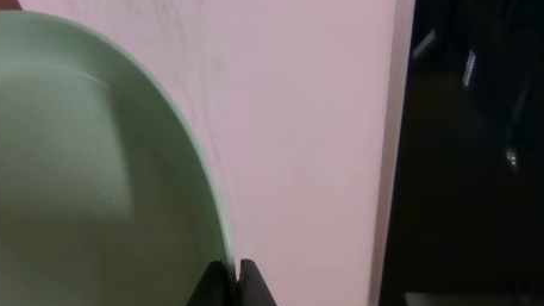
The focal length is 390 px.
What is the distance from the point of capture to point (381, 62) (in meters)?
0.391

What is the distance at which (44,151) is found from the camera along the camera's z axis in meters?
0.130

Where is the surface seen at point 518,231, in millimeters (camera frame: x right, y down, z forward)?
(586, 189, 998)

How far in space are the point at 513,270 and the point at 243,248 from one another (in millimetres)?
772

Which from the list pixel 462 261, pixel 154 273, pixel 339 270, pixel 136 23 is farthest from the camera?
pixel 462 261

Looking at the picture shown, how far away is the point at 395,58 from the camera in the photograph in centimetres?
39.3

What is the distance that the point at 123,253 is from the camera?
122 millimetres

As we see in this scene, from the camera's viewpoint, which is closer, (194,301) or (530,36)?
(194,301)

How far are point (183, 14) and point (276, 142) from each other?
0.181m

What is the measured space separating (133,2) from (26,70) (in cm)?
24.4

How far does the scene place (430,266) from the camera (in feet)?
3.368

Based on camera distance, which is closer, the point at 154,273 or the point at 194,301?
the point at 194,301

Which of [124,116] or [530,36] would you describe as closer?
[124,116]

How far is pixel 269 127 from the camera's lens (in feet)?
1.468

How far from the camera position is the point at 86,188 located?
0.417 ft

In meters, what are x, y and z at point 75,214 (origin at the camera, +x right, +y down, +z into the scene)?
(-0.068, 0.022, 0.127)

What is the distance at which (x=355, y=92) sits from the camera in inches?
16.37

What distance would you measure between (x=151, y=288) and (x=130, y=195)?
31 millimetres

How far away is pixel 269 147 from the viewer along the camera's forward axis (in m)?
0.468

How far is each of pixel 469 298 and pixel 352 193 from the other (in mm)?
755

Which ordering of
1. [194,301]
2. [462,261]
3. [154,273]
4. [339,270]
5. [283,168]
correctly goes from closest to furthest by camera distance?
[194,301] → [154,273] → [283,168] → [339,270] → [462,261]

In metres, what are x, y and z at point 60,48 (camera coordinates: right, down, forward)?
(-0.076, -0.038, 0.130)
